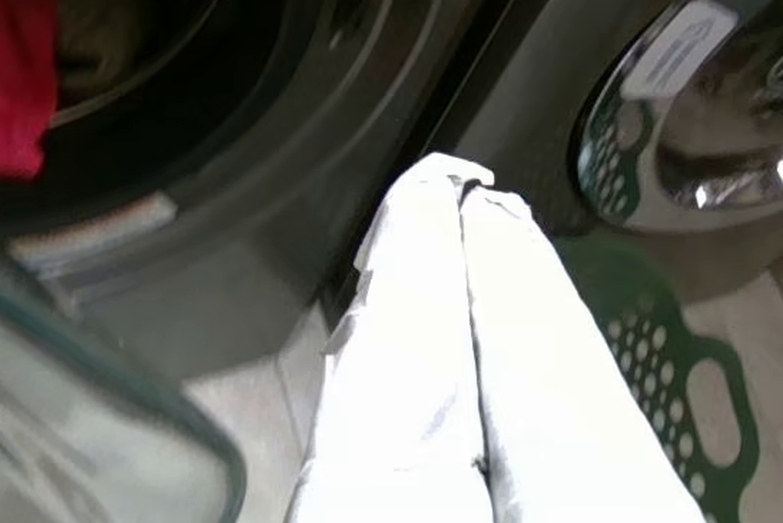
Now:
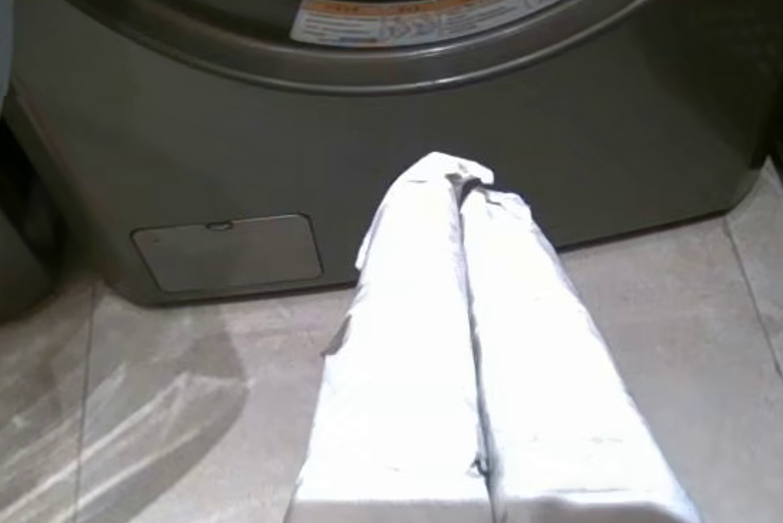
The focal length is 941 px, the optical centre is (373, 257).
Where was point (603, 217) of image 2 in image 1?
[171, 372]
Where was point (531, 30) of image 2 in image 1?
[100, 267]
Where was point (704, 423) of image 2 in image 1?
out of view
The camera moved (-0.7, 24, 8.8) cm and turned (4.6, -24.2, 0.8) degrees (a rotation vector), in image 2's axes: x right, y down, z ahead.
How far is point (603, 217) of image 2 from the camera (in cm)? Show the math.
In image 1: (171, 372)
Lens distortion: small
With the camera's turn undone = (171, 372) rotated by (-4.6, 24.2, -0.8) degrees = (577, 451)
Parallax in y = 451 − 217 = 234 px
Pixels from centre = 451 − 257 = 194 px
Depth = (focal length × move down − pixels from centre × move ahead) ÷ parallax = (941 × 24 − 194 × 8.8) ÷ 234 = (22584 − 1707.2) ÷ 234 = 20876.8 ÷ 234 = 89.2 cm
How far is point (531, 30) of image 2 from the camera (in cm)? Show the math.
In image 1: (100, 267)
Lens distortion: small
With the camera's turn undone = (100, 267) rotated by (-4.6, 24.2, -0.8) degrees = (506, 343)
Parallax in y = 343 − 30 = 313 px
Pixels from centre = 343 − 257 = 86 px
Depth = (focal length × move down − pixels from centre × move ahead) ÷ parallax = (941 × 24 − 86 × 8.8) ÷ 313 = (22584 − 756.8) ÷ 313 = 21827.2 ÷ 313 = 69.7 cm
